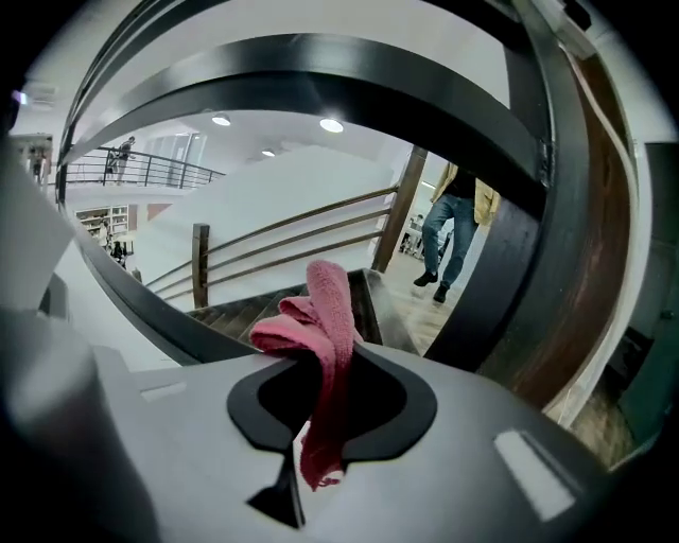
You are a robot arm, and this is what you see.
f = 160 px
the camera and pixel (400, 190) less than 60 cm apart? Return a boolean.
False
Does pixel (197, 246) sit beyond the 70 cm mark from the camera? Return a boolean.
True
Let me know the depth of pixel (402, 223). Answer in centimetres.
112.9
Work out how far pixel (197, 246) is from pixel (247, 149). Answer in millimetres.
5898
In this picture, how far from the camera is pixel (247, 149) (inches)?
190.8
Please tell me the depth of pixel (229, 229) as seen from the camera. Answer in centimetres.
131.5
